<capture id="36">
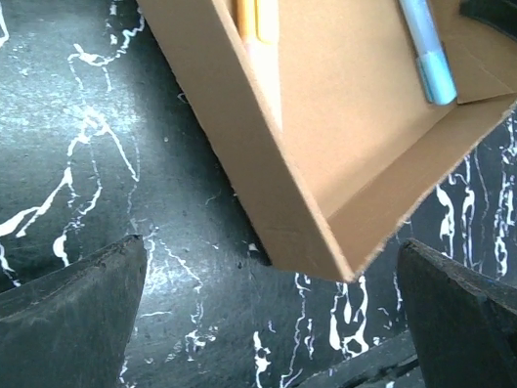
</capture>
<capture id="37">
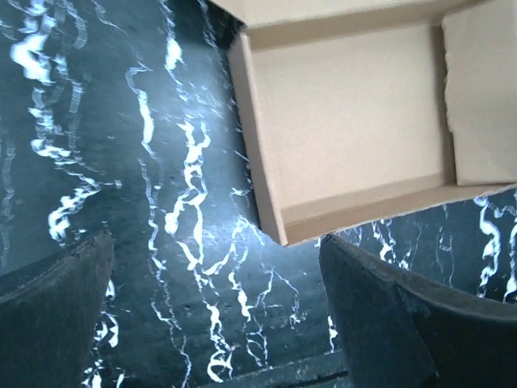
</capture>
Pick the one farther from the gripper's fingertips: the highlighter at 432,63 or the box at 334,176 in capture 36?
highlighter
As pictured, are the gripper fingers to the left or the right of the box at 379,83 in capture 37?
left
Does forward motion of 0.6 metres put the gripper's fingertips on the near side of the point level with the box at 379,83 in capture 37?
nope
